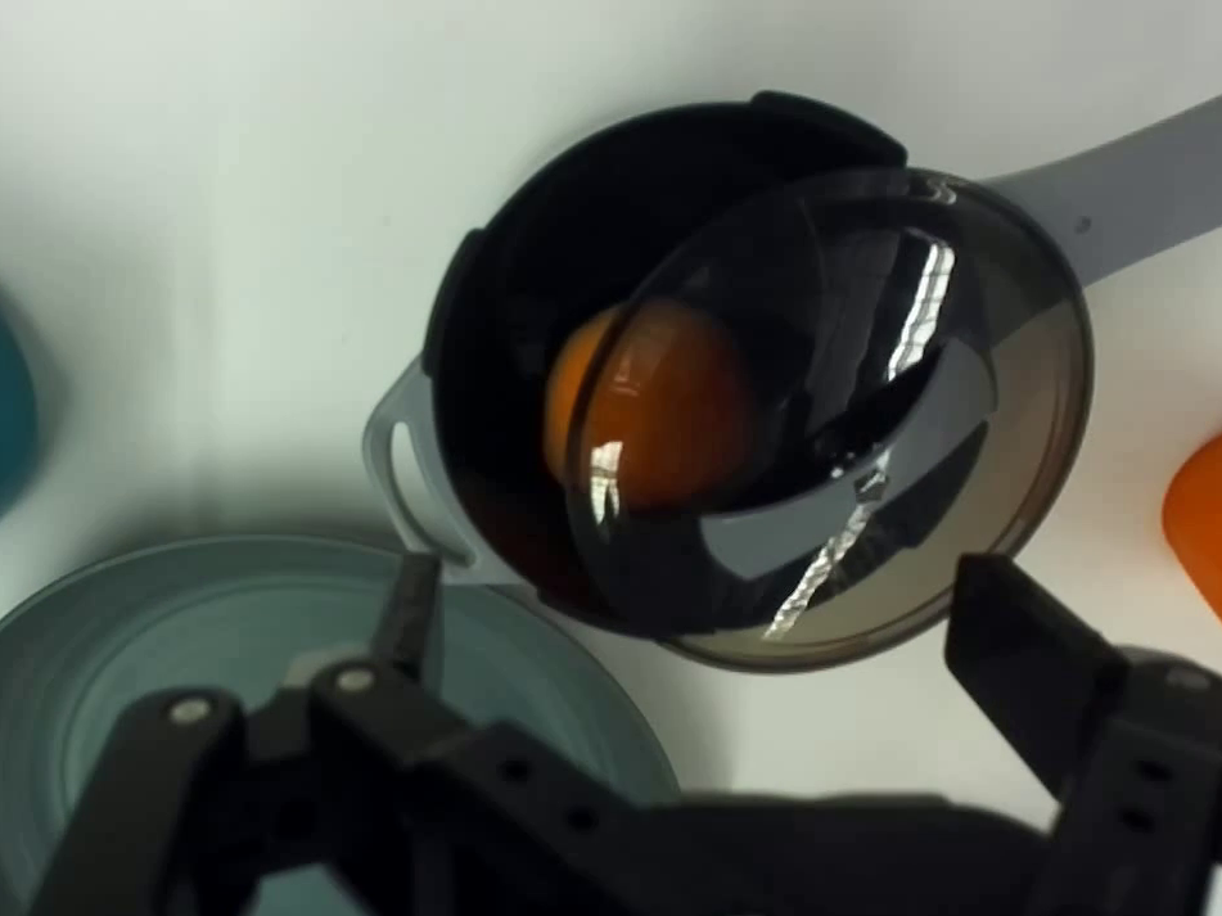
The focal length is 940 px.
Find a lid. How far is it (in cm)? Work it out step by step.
Pixel: (829, 402)
Endpoints: (607, 598), (1044, 235)
Size in the image = √((1044 - 607)² + (598 - 235)²) = 568 px
Actual size ≈ 10.7 cm
Distance from the camera = focal length · actual size / size in the image = 940 · 10.7 / 568 = 17.7 cm
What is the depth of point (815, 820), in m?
0.09
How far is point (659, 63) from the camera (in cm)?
24.3
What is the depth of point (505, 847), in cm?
8.4
